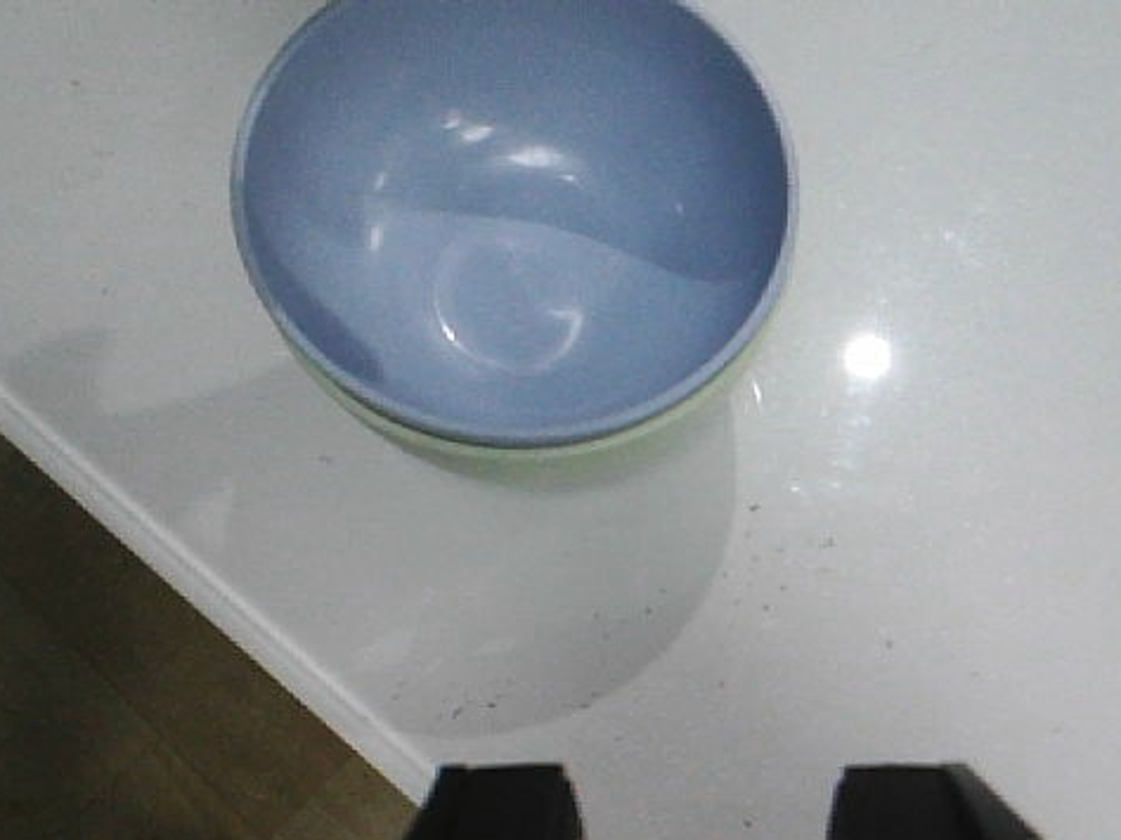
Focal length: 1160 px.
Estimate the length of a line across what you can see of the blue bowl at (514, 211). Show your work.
True size ≈ 13.2 cm
Edge pixels: (235, 223), (791, 223)
Size in the image = 791 − 235 = 556 px
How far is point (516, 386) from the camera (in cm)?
32.8
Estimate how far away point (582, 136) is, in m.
0.34
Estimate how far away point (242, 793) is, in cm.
99.0
